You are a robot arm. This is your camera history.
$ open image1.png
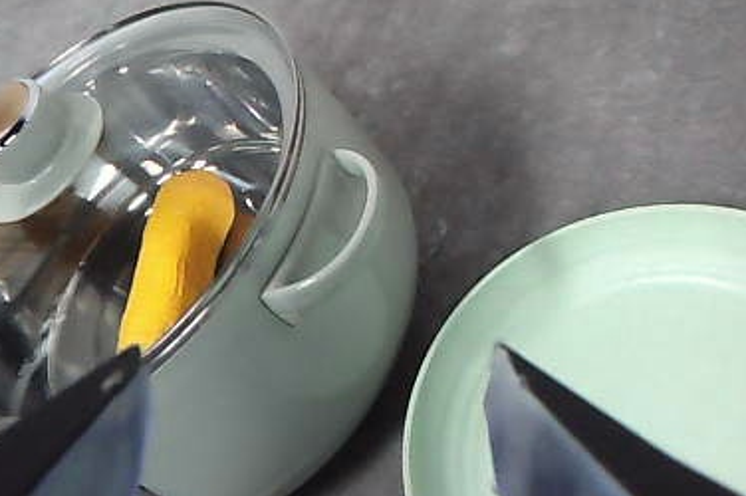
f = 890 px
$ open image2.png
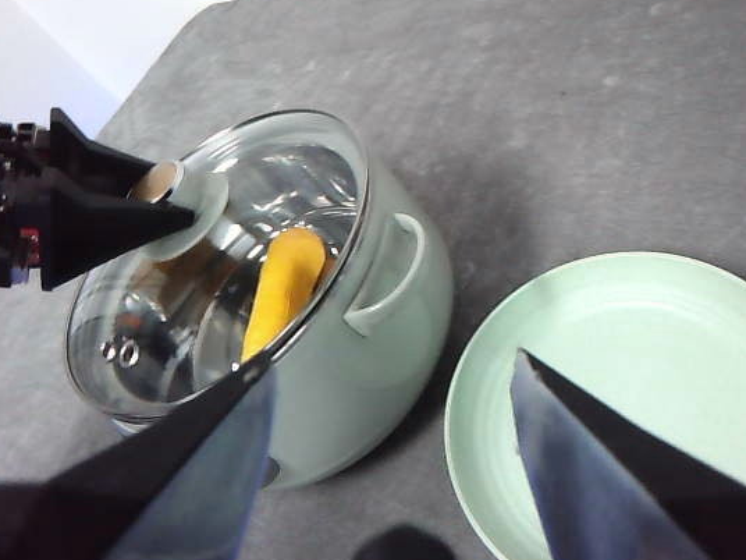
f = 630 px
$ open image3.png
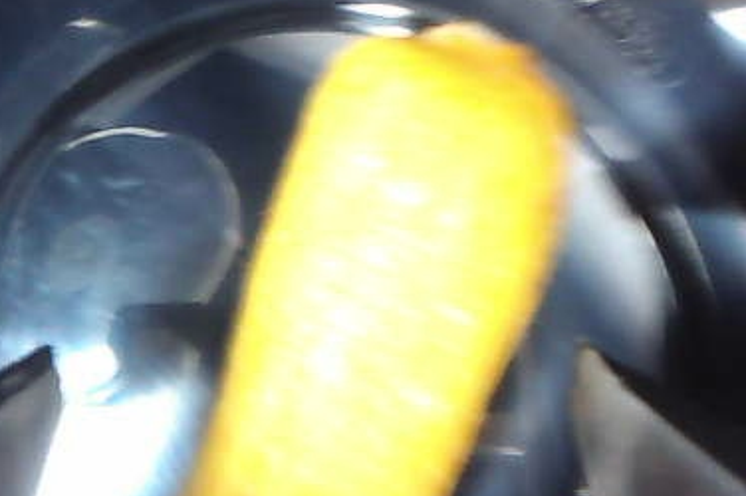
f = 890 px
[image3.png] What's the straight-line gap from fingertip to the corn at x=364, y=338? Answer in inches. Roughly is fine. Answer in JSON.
{"answer_in": 1}
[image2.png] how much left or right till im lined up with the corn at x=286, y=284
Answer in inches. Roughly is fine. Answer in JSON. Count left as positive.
{"left_in": 3}
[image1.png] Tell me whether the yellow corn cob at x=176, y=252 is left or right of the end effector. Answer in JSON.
{"answer": "left"}
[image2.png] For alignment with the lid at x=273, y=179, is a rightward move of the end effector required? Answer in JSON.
{"answer": false}
